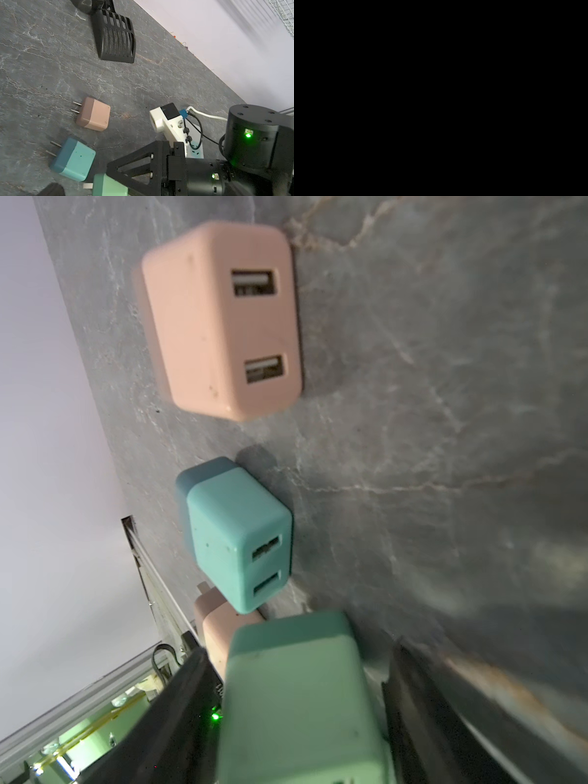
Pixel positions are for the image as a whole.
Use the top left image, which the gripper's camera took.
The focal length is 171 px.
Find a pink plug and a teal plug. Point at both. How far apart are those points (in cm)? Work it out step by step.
Pink plug: pixel (93, 115), depth ≈ 26.3 cm
Teal plug: pixel (74, 162), depth ≈ 22.3 cm
Difference across the image ≈ 5.5 cm
Depth difference = 26.3 − 22.3 = 4.0 cm
Distance = √(difference across the image² + depth difference²) = √(5.5² + 4.0²) = 6.8 cm
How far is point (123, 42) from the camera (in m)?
0.374
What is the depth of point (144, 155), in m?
0.208
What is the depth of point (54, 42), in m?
0.301
